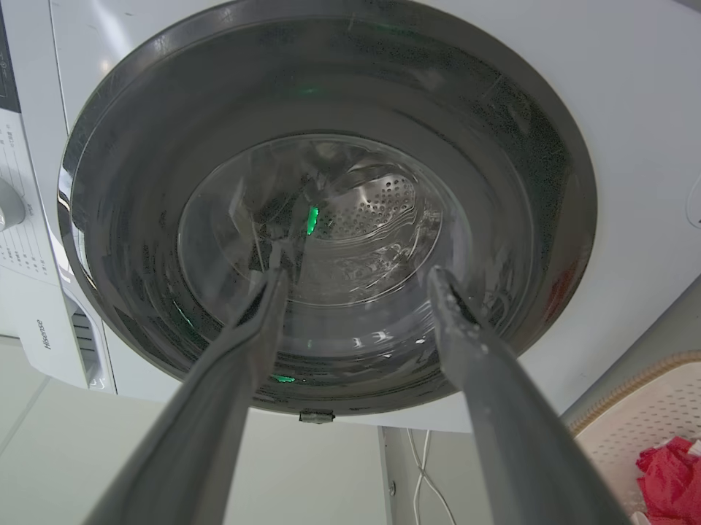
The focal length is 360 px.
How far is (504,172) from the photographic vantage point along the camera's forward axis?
0.975ft

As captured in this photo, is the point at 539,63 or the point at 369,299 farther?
the point at 369,299

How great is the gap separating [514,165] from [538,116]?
40 millimetres

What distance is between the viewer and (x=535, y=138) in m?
0.278

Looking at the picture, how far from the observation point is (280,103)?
0.845ft

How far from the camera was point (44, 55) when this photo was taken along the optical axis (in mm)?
283

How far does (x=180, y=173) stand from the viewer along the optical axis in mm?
292

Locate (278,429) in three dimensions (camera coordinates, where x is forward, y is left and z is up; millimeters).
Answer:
(1305, 264, -602)

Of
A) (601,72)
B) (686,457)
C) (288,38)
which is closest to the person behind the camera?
(288,38)

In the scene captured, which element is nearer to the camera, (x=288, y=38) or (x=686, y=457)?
(x=288, y=38)

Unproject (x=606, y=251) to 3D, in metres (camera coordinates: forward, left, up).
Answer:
(0.414, -0.294, 0.013)

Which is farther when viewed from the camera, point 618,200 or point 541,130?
point 618,200

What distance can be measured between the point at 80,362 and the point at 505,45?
599 mm

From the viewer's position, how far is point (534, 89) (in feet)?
0.866

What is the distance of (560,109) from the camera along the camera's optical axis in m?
0.278

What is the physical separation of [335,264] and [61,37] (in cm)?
32.0

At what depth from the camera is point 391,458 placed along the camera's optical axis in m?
1.366

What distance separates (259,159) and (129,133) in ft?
0.320

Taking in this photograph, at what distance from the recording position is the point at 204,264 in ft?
1.264

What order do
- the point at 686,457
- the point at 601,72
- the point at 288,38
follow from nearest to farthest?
the point at 288,38 < the point at 601,72 < the point at 686,457

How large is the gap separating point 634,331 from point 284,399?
0.501 m

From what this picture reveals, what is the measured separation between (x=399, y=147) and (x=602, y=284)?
33.4 cm

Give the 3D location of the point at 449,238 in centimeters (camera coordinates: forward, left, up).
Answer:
(38.2, -10.3, 2.7)
